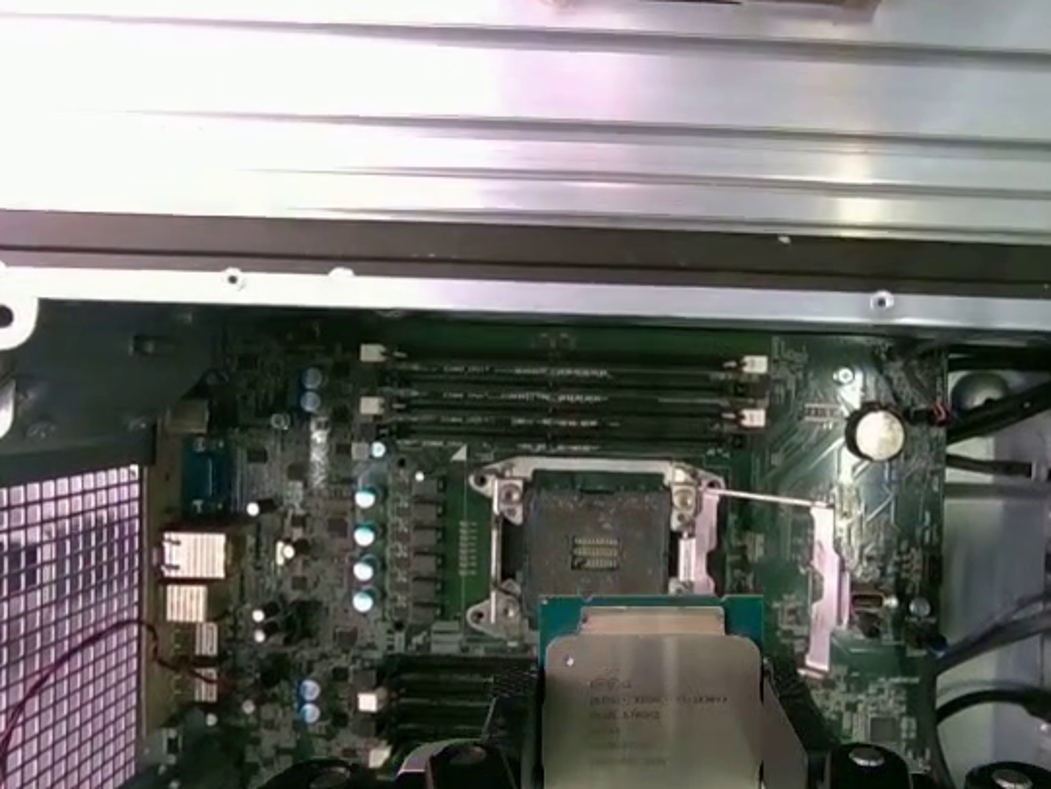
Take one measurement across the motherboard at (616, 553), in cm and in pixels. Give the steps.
Physical size ≈ 30.0 cm
Endpoints: (165, 542), (938, 562)
Size in pixels = √((938 − 165)² + (562 − 542)²) = 773 px
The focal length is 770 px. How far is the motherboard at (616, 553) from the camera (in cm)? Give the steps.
Depth = focal length × physical size ÷ size in pixels = 770 × 30.0 ÷ 773 = 29.9 cm
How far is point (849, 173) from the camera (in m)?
0.336
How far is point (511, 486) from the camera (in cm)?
30.8
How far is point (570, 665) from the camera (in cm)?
15.1
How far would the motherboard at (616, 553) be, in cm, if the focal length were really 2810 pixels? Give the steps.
Depth = focal length × physical size ÷ size in pixels = 2810 × 30.0 ÷ 773 = 109.1 cm
